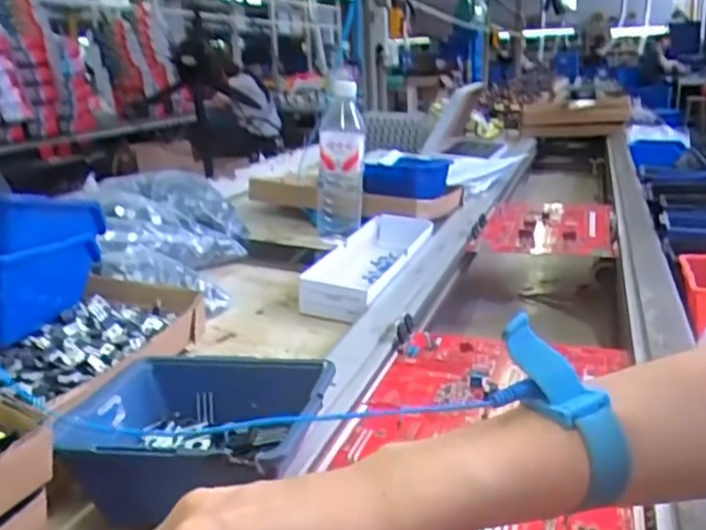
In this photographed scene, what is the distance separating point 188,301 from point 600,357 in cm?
35.8

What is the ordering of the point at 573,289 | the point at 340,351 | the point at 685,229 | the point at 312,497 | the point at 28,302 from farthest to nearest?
the point at 573,289, the point at 685,229, the point at 340,351, the point at 28,302, the point at 312,497

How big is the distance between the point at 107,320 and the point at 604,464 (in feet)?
1.168

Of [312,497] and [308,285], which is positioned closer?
[312,497]

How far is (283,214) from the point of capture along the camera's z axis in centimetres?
109.5

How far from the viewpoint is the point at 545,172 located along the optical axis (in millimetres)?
2025

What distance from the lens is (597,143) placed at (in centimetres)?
213.3

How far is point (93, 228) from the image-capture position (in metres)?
0.539

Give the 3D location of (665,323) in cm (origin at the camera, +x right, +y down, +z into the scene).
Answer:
(28.0, 5.2, 60.1)

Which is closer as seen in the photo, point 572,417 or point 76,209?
point 572,417

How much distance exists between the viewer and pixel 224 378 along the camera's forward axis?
0.445 m

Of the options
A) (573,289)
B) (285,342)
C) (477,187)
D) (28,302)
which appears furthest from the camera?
(477,187)

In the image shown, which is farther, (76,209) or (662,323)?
(662,323)

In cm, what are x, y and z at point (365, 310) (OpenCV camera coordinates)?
(1.2, 4.8, 69.8)

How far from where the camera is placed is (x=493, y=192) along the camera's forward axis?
4.240ft

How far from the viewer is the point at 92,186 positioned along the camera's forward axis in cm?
86.1

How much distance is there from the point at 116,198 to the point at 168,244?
0.120 metres

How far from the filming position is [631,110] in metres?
1.931

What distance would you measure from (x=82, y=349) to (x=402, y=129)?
1651 mm

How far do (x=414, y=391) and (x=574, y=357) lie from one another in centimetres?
15.0

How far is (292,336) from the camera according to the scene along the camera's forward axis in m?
0.685

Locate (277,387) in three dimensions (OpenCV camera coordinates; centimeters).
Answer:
(-4.9, 8.0, 44.1)

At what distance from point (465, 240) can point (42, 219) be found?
0.609 metres
